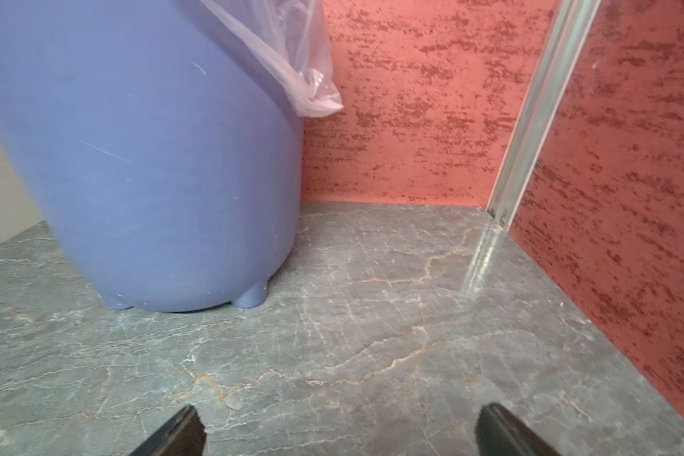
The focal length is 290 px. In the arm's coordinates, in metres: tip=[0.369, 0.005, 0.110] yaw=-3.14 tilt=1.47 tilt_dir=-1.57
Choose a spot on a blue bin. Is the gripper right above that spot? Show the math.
Blue bin: at (151, 180)
Going straight down, the gripper lands: below the picture
Gap right in the picture ≈ -0.113 m
Gap up in the picture ≈ 0.115 m
Picture right, in the arm's axes = (cos(yaw), sin(yaw)) = (cos(-3.14), sin(-3.14)) = (-1.000, -0.002)
Picture up, in the arm's axes = (-sin(yaw), cos(yaw)) = (0.002, -1.000)
Move = gap right × picture right + gap up × picture up = -0.113 × (-1.000, -0.002) + 0.115 × (0.002, -1.000) = (0.113, -0.115) m
Target = tip + move = (0.369, 0.005) + (0.113, -0.115) = (0.482, -0.110) m
Distance to move = √(0.113² + (-0.115)²) = 0.161 m
Lined up (within 0.02 m)? 0.161 ≥ 0.02, so no
